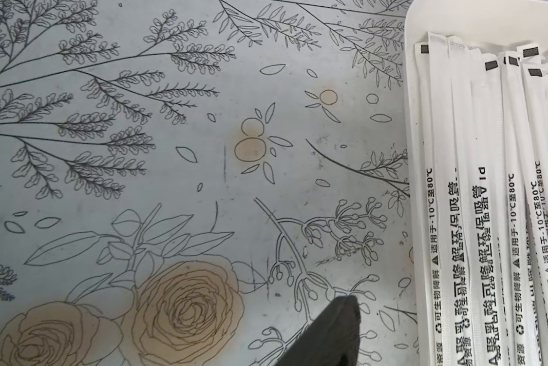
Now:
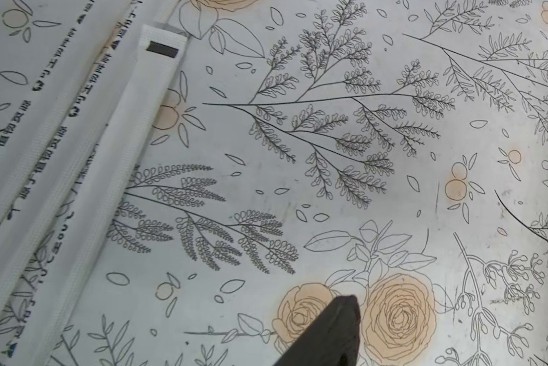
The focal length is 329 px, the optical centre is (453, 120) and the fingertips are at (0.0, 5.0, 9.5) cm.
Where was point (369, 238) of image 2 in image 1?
[128, 231]
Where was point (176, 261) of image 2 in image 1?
out of view
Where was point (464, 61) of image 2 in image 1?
[242, 1]
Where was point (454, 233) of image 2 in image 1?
[255, 198]
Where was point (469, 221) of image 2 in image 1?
[274, 181]
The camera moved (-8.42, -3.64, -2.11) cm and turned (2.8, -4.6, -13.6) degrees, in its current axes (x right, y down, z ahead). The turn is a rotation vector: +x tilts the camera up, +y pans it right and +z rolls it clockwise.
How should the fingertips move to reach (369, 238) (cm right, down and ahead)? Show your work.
In image 1: (128, 231)
Lens distortion: small
Corrected for the turn = (128, 231) rotated by (-2.8, 4.6, 13.6) degrees = (156, 168)
Disparity in x = 156 − 369 = -213 px
Pixels from centre = 156 − 453 = -297 px
Depth = (focal length × move right − pixels from centre × move ahead) ÷ disparity = (329 × (-8.42) − (-297) × (-2.11)) ÷ (-213) = (-2770.18 − 626.67) ÷ (-213) = -3396.85 ÷ (-213) = 15.9 cm
Right of the camera ≈ -4.1 cm
Down from the camera ≈ 5.4 cm
Offset = (right, down, depth) − fingertips = (-4.1, 5.4, 15.9) − (0.0, 5.0, 9.5) = (-4.1, 0.4, 6.4) cm
If I closed now, would that point be between the fingertips? no
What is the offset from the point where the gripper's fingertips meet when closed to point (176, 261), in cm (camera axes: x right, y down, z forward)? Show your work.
In image 1: out of view, so can't triangulate
Estimated depth ≈ 13.4 cm
Right of the camera ≈ -11.3 cm
Down from the camera ≈ 5.4 cm
Offset = (right, down, depth) − fingertips = (-11.3, 5.4, 13.4) − (0.0, 5.0, 9.5) = (-11.3, 0.4, 3.9) cm
If I closed now, would that point be between the fingertips? no
